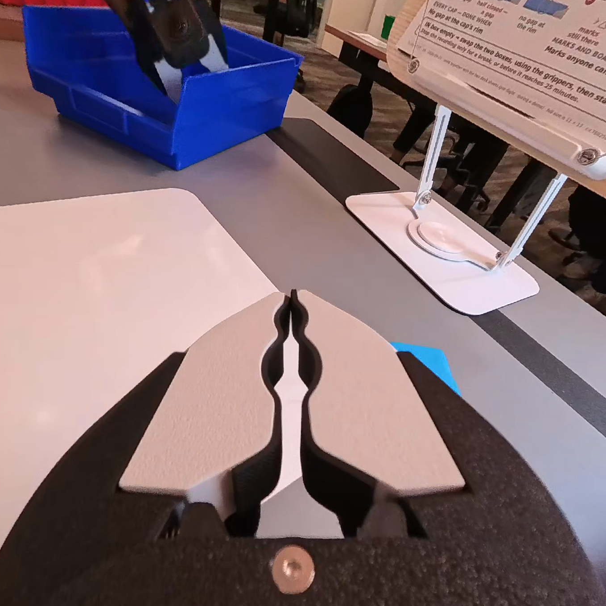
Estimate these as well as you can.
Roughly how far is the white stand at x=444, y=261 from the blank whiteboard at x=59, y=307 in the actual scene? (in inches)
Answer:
Around 15.2 in.
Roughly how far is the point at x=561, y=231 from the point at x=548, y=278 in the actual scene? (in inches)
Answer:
Around 106.2 in.
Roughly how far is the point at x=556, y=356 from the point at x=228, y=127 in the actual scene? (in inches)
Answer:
Around 18.0 in.
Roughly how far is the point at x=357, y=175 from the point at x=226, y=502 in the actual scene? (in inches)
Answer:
Around 21.6 in.
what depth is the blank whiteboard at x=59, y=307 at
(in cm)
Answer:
Around 24.9 cm.
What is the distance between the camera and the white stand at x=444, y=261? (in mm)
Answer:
Around 430 mm.
